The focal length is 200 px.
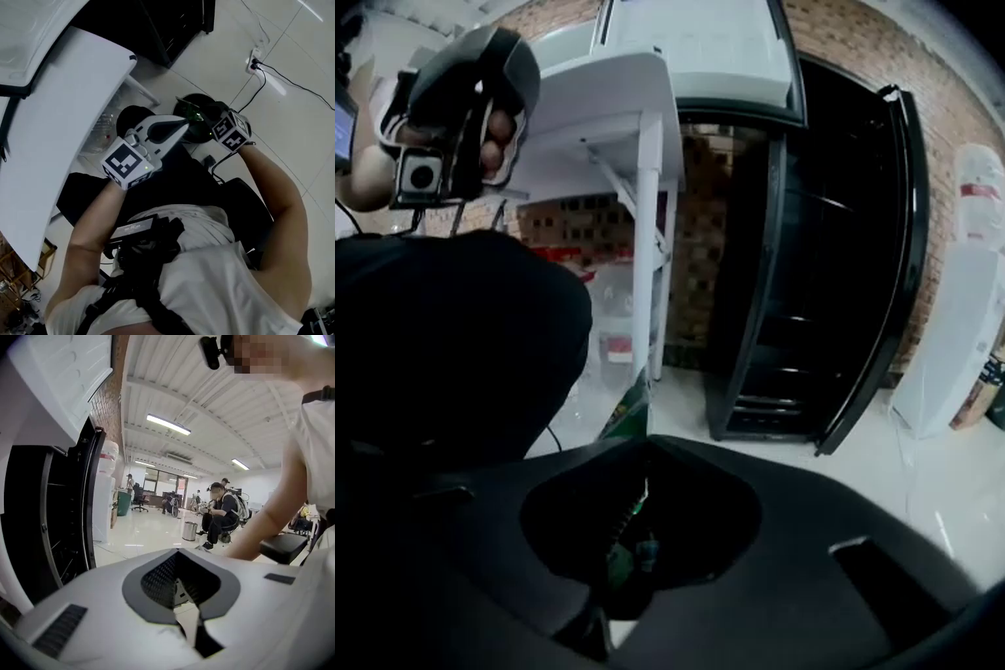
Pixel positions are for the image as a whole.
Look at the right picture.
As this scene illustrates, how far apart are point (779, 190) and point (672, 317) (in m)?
0.65

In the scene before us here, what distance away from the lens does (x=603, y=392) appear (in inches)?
29.59

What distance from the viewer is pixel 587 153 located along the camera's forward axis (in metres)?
0.31

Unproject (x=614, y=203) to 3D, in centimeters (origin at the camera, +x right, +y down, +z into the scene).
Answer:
(-22.4, -55.4, 72.2)

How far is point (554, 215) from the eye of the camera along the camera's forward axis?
752 mm

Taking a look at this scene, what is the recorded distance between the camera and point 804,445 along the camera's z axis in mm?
603

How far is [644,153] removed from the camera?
0.23 m

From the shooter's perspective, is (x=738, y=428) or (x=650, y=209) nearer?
(x=650, y=209)

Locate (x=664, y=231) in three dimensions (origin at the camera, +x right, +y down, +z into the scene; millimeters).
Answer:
(-12, -371, 660)

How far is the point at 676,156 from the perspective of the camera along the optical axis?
368 millimetres

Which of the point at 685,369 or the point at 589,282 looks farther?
the point at 685,369

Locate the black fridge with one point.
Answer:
(809, 262)

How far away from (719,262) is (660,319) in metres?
0.34

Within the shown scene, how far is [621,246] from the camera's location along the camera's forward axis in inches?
31.20

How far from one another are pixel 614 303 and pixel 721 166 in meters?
0.67

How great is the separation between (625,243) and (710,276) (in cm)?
38.7

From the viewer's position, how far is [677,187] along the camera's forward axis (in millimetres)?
576
